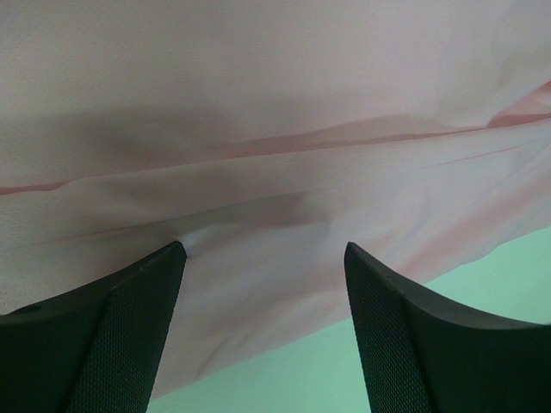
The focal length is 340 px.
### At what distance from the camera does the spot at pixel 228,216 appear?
I'd say 157 millimeters.

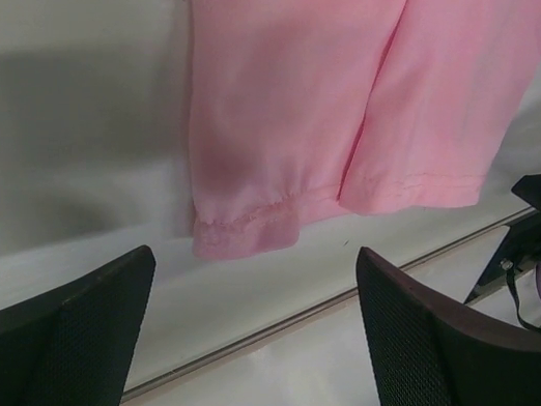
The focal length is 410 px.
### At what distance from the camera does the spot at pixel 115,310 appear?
I'd say 112 millimeters.

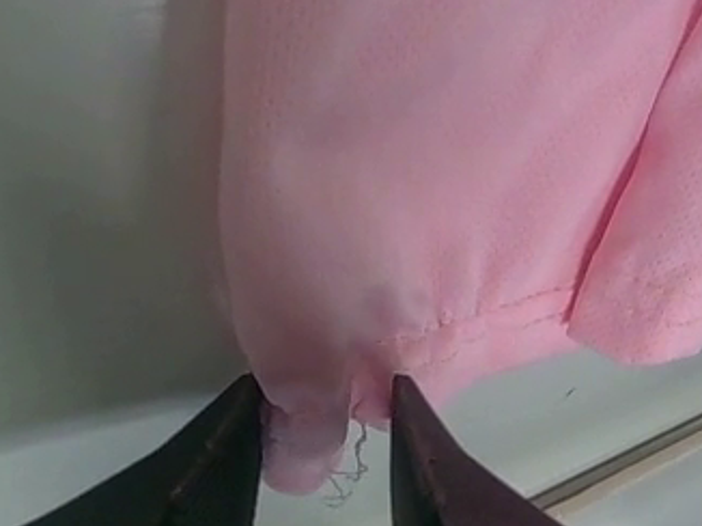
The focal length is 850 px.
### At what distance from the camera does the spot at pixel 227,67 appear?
I'd say 106 millimeters.

